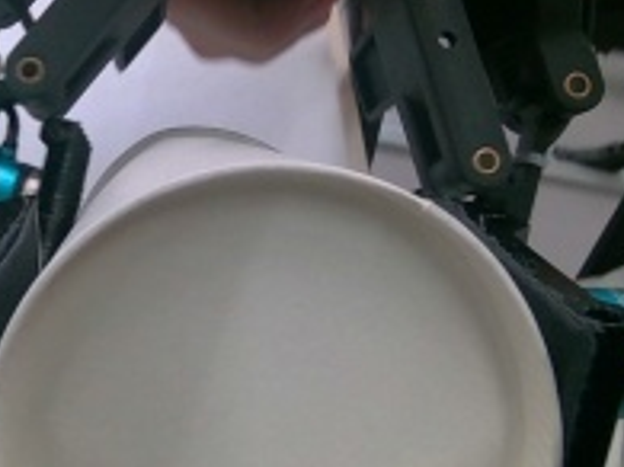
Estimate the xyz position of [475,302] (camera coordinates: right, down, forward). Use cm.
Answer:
(1.7, 0.7, 7.9)

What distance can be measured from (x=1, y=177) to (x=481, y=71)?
8.9cm

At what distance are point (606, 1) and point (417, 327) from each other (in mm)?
305

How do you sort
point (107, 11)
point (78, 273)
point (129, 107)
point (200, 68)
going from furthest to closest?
point (200, 68) > point (129, 107) > point (107, 11) > point (78, 273)

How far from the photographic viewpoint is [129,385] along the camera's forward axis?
0.071 meters

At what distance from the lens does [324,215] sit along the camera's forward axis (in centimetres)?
7.5

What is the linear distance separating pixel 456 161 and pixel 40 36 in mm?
78

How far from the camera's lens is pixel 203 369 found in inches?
2.85

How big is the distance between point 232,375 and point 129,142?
0.706ft

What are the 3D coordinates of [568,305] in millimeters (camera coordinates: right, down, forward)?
(28, 8, 85)

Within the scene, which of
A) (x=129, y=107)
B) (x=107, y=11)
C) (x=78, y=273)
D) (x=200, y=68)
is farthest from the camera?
(x=200, y=68)

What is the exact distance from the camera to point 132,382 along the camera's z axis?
2.79 inches

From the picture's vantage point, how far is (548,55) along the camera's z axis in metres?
0.137

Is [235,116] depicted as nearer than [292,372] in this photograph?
No

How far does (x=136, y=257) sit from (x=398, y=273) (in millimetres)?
28

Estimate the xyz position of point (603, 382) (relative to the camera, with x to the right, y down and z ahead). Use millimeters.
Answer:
(30, 16, 81)

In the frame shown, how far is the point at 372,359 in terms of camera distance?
76mm

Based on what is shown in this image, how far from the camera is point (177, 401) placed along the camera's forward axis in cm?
7.2

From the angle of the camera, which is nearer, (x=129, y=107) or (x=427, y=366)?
(x=427, y=366)

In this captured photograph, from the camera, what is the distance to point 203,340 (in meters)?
0.072

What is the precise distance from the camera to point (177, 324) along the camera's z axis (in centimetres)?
7.1

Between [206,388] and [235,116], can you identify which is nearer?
[206,388]
